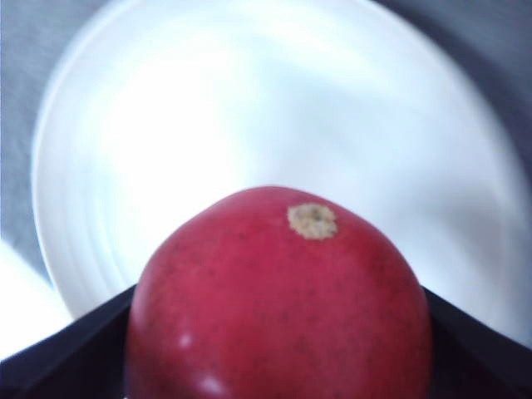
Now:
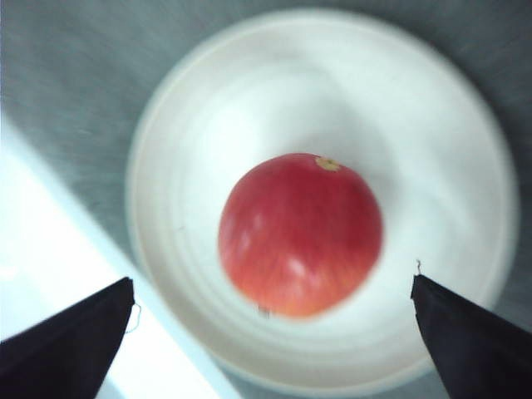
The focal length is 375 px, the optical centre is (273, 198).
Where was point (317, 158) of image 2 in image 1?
moved
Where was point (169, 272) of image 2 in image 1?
hidden
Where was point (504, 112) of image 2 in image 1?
[490, 68]
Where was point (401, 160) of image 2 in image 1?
[365, 147]
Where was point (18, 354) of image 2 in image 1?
on the gripper
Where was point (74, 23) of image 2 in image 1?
out of view
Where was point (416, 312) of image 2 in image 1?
on the gripper
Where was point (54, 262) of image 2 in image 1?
out of view
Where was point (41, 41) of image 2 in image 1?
out of view
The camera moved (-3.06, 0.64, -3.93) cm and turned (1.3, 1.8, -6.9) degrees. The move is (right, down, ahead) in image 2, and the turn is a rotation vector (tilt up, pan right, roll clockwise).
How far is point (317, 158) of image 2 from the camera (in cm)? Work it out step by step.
Same point in image 1: it moved, so can't triangulate
Depth ≈ 16.6 cm
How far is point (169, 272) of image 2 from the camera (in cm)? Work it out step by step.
Same point in image 1: hidden, so can't triangulate
Depth ≈ 23.2 cm
